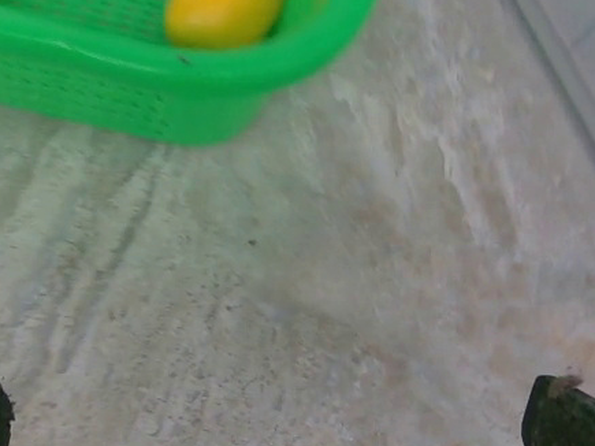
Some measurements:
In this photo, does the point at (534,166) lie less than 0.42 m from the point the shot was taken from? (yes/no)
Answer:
Yes
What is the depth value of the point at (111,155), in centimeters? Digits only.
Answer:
24.3
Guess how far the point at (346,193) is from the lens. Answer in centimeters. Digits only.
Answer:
25.8
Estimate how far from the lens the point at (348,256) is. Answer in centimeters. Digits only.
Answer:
24.4
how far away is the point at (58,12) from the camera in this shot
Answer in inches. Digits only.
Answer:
10.4
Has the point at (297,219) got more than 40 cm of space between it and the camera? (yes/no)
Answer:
No
